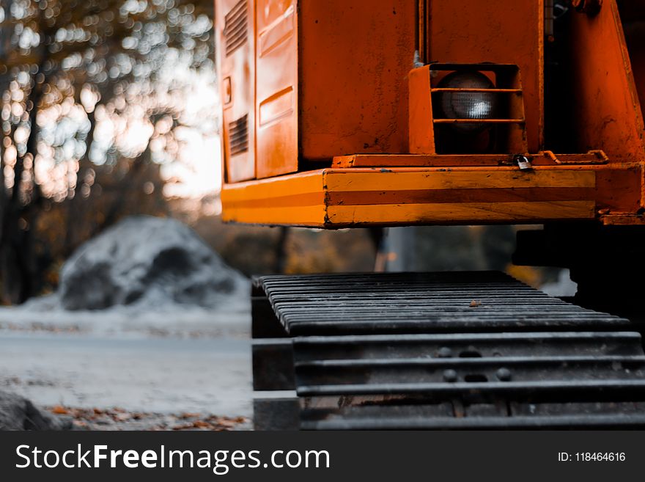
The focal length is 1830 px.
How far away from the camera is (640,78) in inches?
320

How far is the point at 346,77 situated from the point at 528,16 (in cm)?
85

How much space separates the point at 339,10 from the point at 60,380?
10.1 meters

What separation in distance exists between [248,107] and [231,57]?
0.92 meters

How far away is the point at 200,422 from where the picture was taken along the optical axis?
43.5 ft

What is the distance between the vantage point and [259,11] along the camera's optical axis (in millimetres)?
9211

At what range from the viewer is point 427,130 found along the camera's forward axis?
7.06 meters

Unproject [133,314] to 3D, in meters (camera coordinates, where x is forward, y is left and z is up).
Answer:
(27.06, 2.79, -1.08)

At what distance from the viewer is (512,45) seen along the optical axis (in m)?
7.85

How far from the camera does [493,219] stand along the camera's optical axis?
6801 mm

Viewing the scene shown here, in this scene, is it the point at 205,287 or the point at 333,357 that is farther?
the point at 205,287

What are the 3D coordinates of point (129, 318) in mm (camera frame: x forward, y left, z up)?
(26672, 2817, -1122)

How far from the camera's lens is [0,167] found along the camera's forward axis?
3556 cm

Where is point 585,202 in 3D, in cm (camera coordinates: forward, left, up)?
(693, -100, 15)

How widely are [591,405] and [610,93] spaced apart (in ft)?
8.00

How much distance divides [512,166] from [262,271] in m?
37.3

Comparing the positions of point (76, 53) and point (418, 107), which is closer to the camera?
point (418, 107)

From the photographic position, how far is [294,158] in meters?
7.80

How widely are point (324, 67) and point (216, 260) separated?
906 inches

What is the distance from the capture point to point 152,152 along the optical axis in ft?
128
